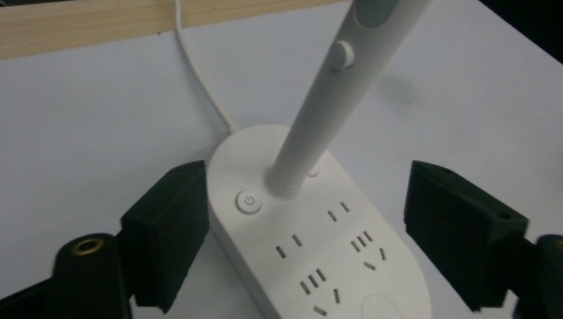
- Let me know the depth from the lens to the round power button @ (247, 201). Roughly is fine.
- 182 mm
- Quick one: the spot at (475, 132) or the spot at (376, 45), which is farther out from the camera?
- the spot at (475, 132)
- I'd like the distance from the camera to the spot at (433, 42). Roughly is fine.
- 416 mm
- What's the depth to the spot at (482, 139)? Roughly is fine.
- 335 mm
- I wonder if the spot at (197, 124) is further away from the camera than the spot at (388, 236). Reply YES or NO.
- YES
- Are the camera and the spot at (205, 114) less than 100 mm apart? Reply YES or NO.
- NO
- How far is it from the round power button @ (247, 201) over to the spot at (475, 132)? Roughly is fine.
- 296 mm
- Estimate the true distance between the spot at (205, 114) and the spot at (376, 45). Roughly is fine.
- 179 mm
